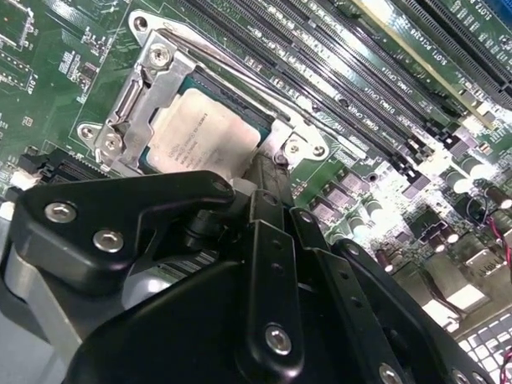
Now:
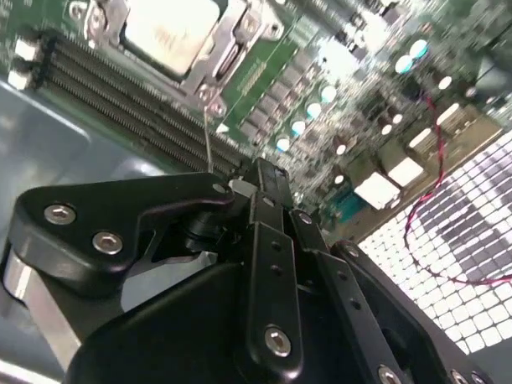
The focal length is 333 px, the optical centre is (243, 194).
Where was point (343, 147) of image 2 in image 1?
[390, 267]
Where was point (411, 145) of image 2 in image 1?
[467, 264]
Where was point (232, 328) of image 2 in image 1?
on the gripper
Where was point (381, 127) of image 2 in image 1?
[432, 246]
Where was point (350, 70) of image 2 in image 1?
[400, 187]
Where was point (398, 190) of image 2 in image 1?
[456, 314]
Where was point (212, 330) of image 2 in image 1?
on the gripper
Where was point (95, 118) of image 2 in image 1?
hidden
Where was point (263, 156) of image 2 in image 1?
hidden
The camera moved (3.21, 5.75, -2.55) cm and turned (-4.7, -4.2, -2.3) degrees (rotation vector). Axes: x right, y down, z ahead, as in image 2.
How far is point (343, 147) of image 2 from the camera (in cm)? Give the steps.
In image 1: (390, 267)
Lens distortion: small
Corrected for the turn = (390, 267) rotated by (4.7, 4.2, 2.3) degrees = (415, 247)
Disparity in y = 247 - 147 = 100 px
Pixels from centre = 247 - 194 = 53 px
Depth = (focal length × move down - pixels from centre × move ahead) / disparity = (333 × 5.75 - 53 × (-2.55)) / 100 = (1914.75 - (-135.15)) / 100 = 2049.9 / 100 = 20.5 cm
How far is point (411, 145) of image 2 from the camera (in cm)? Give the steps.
In image 1: (467, 264)
Lens distortion: small
Corrected for the turn = (467, 264) rotated by (4.7, 4.2, 2.3) degrees = (498, 249)
Disparity in y = 249 - 145 = 104 px
Pixels from centre = 249 - 194 = 55 px
Depth = (focal length × move down - pixels from centre × move ahead) / disparity = (333 × 5.75 - 55 × (-2.55)) / 104 = (1914.75 - (-140.25)) / 104 = 2055 / 104 = 19.8 cm
